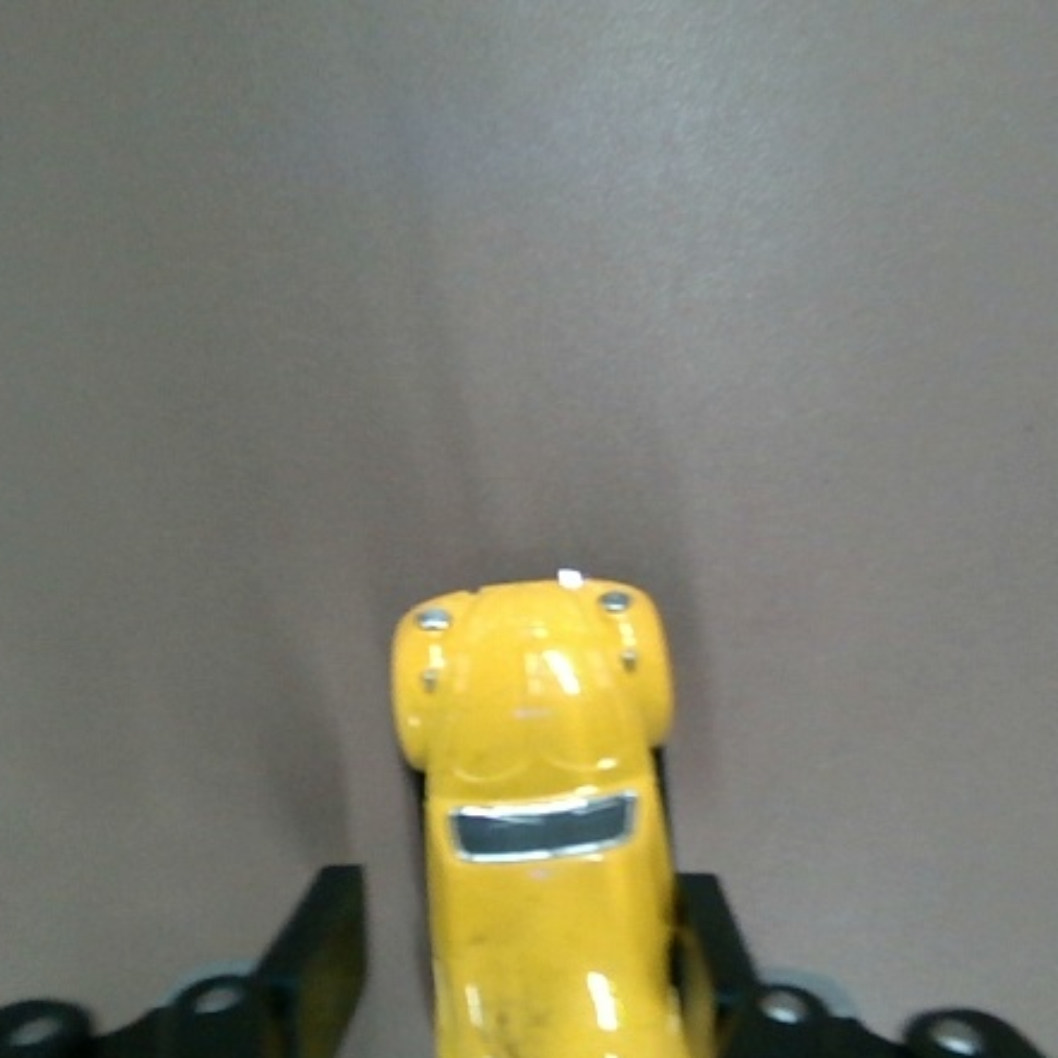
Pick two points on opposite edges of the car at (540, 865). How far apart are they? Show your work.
Actual span ≈ 3.5 cm
Opposite edges: (428, 877), (667, 852)
Span in the image = √((667 − 428)² + (877 − 852)²) = 240 px
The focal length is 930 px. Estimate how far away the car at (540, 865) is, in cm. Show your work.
Distance = focal length × actual span / span in the image = 930 × 3.5 / 240 = 13.6 cm
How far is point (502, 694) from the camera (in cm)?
13.4
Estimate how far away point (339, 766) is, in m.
0.165
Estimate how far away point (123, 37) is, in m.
0.160
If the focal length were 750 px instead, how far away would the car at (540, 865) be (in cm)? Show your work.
Distance = focal length × actual span / span in the image = 750 × 3.5 / 240 = 10.9 cm
